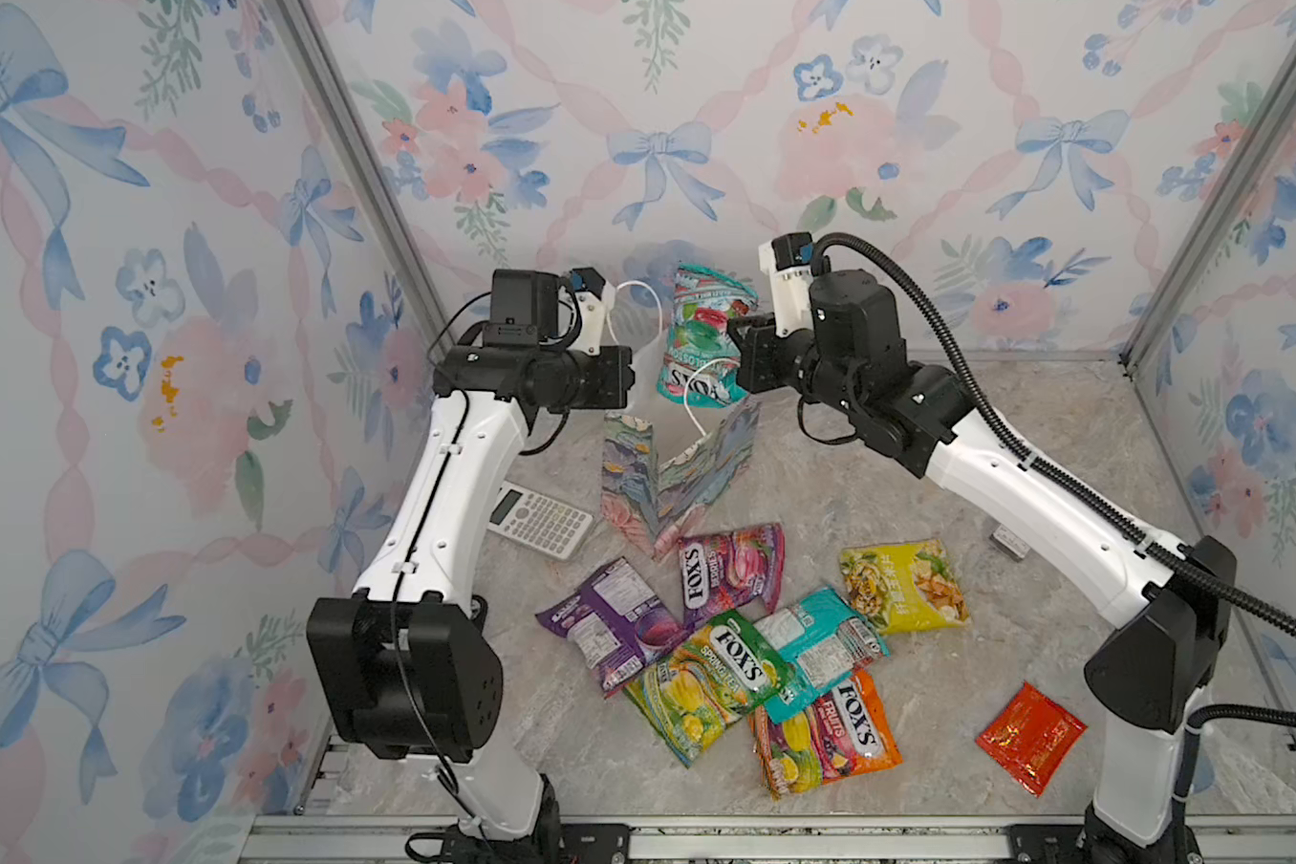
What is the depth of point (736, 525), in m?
1.022
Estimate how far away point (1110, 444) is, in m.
1.119
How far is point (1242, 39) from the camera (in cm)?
86.7
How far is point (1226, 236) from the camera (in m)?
1.040
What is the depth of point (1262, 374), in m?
0.969
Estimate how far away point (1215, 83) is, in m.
0.914
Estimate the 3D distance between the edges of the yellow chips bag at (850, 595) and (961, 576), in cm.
15.1
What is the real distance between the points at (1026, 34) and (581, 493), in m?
0.843
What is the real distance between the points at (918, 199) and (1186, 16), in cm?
37.0
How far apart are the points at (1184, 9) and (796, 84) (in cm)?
46.5
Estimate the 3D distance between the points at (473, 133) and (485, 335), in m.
0.472
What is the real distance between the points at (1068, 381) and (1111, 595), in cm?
78.6
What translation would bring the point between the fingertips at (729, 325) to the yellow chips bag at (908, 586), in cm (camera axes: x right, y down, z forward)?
23.0, 31.7, 18.0
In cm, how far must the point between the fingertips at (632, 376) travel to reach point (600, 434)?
7.8
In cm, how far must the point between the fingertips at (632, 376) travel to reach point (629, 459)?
10.1
